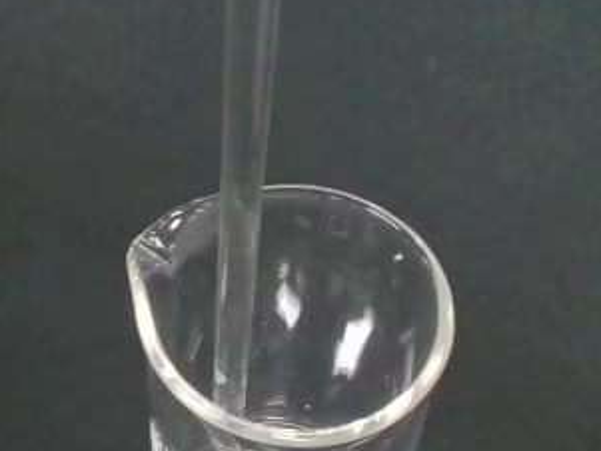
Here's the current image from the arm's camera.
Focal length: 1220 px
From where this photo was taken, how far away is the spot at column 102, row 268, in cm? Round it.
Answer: 39
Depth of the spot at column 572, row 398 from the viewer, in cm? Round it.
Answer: 37
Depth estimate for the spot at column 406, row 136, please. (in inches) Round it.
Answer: 17
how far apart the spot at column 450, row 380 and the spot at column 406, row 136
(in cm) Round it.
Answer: 10
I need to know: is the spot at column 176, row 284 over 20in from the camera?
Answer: no
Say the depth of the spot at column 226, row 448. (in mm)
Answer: 254
